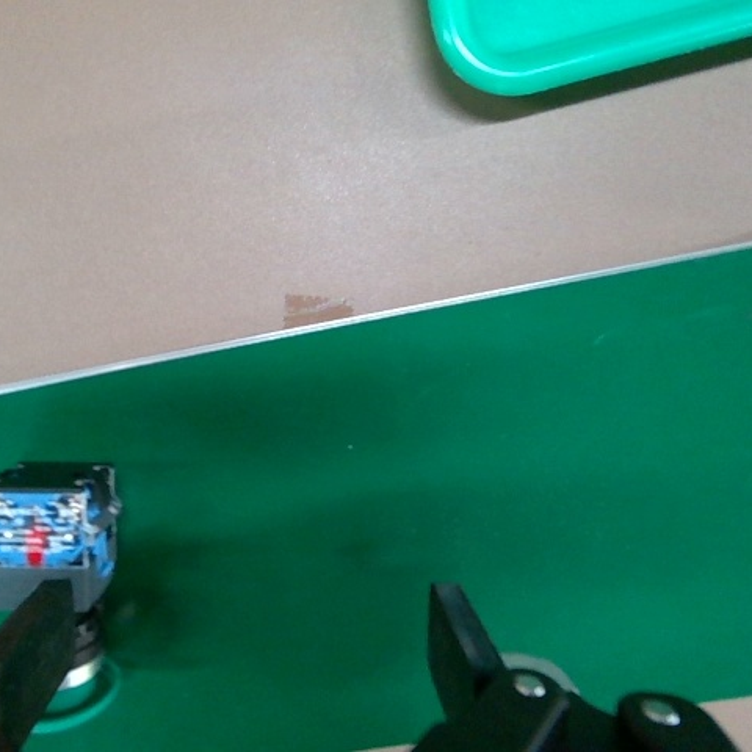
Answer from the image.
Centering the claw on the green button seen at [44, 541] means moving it 6.2 cm left and 1.1 cm up.
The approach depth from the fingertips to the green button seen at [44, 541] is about 1.4 cm.
